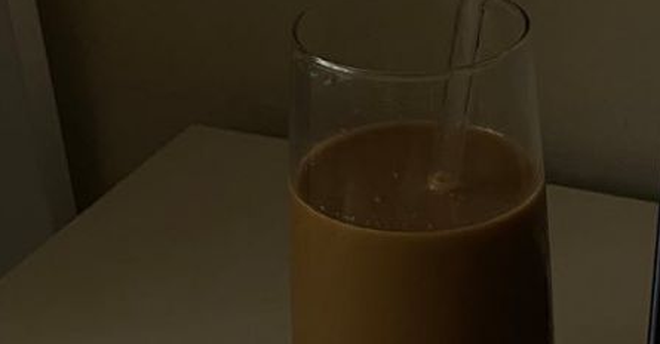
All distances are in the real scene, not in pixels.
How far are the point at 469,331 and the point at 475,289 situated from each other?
2 centimetres

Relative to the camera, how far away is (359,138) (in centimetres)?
60

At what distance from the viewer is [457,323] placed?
0.58 m

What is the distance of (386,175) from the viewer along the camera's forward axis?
59cm

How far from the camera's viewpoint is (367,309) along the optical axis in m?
0.58

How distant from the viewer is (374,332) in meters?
0.58

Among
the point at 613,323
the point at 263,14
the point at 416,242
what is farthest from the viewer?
the point at 263,14

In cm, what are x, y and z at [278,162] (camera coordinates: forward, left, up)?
(95, 3, 1)

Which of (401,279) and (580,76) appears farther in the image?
(580,76)

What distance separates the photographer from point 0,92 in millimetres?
1002

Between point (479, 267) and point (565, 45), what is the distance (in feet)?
1.08

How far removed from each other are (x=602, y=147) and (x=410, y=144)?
1.07 ft

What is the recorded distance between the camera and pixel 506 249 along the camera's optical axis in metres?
0.58

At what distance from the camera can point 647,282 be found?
79cm

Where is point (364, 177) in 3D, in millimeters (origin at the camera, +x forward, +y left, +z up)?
(591, -13, -2)

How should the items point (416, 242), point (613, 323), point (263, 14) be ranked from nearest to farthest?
point (416, 242) → point (613, 323) → point (263, 14)

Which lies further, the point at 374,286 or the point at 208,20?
the point at 208,20

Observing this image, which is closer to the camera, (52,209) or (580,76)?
(580,76)

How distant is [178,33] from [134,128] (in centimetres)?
9

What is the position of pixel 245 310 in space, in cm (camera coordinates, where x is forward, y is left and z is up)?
(80, 4, -7)

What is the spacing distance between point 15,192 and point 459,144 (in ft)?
1.72

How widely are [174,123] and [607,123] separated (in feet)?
0.97

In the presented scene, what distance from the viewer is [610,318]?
2.52 ft
